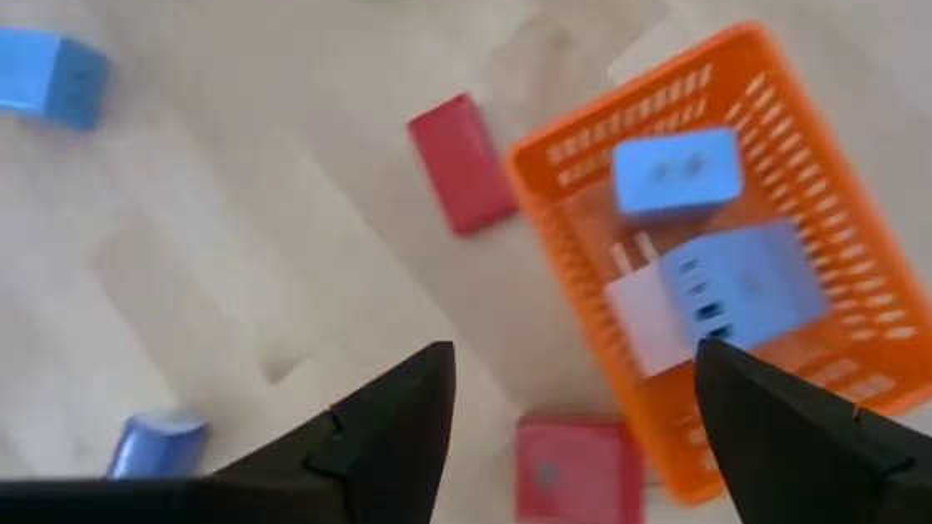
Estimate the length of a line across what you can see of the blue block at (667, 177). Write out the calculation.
Physical size: about 4.7 cm
Edges: (613, 185), (741, 168)
Size in the image = sqrt((741 - 613)^2 + (185 - 168)^2) = 129 px
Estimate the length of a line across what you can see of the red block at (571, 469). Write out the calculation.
Physical size: about 5.5 cm
Edges: (515, 466), (644, 474)
Size in the image = sqrt((644 - 515)^2 + (474 - 466)^2) = 129 px
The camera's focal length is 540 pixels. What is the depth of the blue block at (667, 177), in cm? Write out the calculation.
Distance from the camera = focal length * physical size / size in the image = 540 * 4.7 / 129 = 19.7 cm
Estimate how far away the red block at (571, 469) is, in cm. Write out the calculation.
Distance from the camera = focal length * physical size / size in the image = 540 * 5.5 / 129 = 23.0 cm
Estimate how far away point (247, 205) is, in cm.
29.1
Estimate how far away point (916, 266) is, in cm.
23.9
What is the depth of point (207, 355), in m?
0.29
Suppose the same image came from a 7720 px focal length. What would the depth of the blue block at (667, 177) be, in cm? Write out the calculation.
Distance from the camera = focal length * physical size / size in the image = 7720 * 4.7 / 129 = 281.3 cm
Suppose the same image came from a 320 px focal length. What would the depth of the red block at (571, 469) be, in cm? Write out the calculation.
Distance from the camera = focal length * physical size / size in the image = 320 * 5.5 / 129 = 13.6 cm
